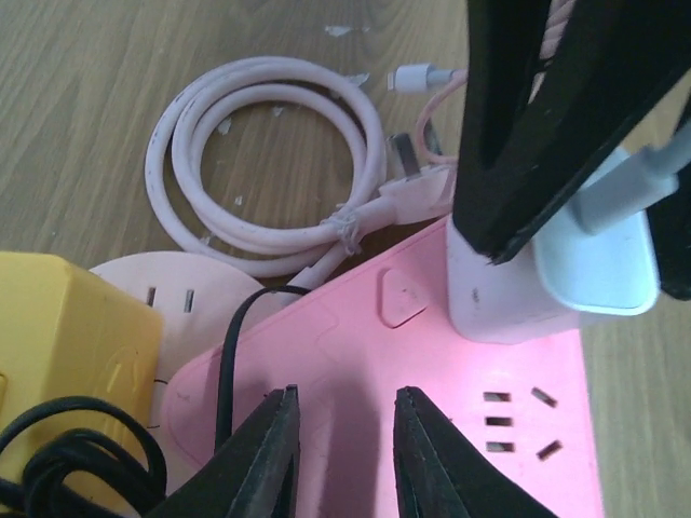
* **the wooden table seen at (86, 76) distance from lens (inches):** 8
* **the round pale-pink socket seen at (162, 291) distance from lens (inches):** 6
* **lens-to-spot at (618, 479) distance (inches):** 6
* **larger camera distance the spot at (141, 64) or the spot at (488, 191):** spot at (141, 64)
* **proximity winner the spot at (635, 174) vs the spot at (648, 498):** spot at (635, 174)
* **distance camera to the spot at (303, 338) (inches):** 4
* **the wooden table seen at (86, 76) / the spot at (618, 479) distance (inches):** 11
